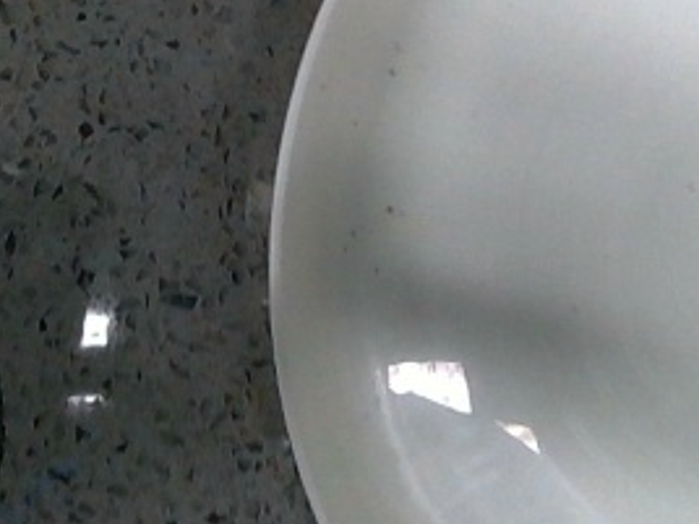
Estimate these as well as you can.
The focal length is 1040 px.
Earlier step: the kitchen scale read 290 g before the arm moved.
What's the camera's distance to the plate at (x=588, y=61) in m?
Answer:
approximately 0.16 m
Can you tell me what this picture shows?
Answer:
It is a close-up of part of a shiny white dish with a few small dark specks, on a dark grey speckled surface that reflects bright light.
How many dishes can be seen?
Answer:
There is one dish in view.
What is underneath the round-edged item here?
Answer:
A dark speckled countertop-like surface is under the white dish.
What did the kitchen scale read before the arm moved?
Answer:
The kitchen scale read 290 g.
